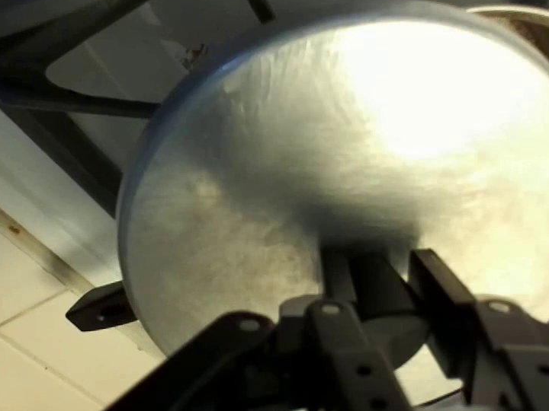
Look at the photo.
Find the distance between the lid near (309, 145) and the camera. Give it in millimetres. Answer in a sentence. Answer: The z-distance from the camera to the lid near (309, 145) is 150 millimetres.
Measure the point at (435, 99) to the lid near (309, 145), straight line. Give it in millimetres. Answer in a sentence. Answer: The distance of the point at (435, 99) from the lid near (309, 145) is about 35 millimetres.
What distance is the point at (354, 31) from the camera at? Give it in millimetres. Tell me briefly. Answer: The point at (354, 31) is at a depth of 137 millimetres.
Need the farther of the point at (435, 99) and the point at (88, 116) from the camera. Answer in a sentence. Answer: Given the point at (435, 99) and the point at (88, 116), the farther one from the lens is the point at (88, 116).
